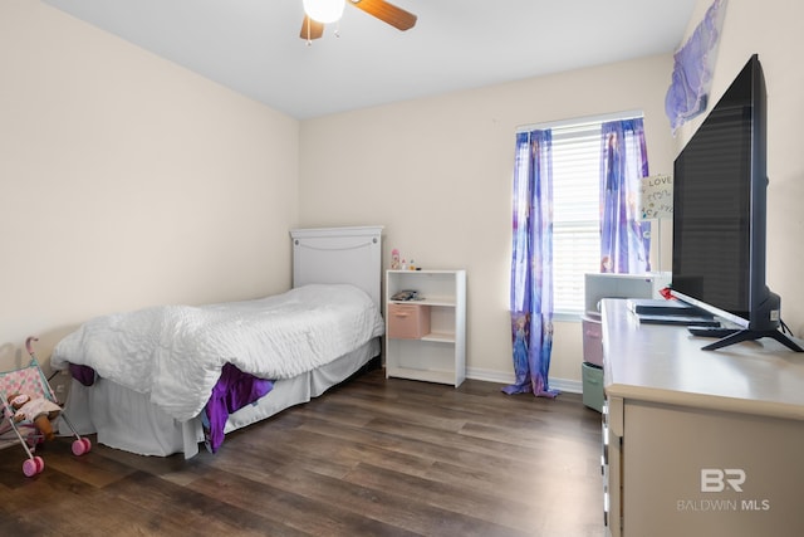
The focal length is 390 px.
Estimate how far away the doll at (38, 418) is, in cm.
206.8
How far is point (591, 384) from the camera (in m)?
2.805
